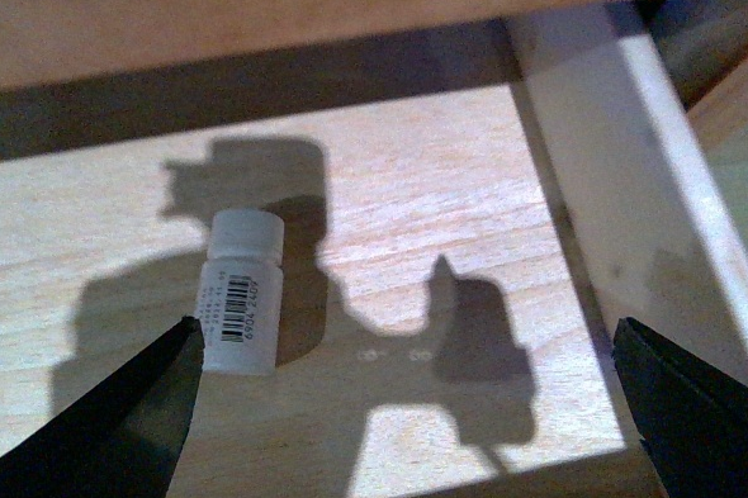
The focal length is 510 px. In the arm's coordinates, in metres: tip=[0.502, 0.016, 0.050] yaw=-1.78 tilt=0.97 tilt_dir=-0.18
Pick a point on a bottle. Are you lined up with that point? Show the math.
Bottle: pixel (244, 295)
Spot straight below the gripper: (392, 397)
Offset right in the image ≈ -0.051 m
Offset up in the image ≈ 0.029 m
Image right, in the arm's axes = (cos(yaw), sin(yaw)) = (cos(-1.78), sin(-1.78)) = (-0.208, -0.978)
Image up, in the arm's axes = (-sin(yaw), cos(yaw)) = (0.978, -0.208)
Move = offset right × image right + offset up × image up = -0.051 × (-0.208, -0.978) + 0.029 × (0.978, -0.208) = (0.039, 0.044) m
Target = tip + move = (0.502, 0.016) + (0.039, 0.044) = (0.541, 0.060) m
Distance to move = √(0.039² + 0.044²) = 0.059 m
Lined up (within 0.02 m)? 0.059 ≥ 0.02, so no
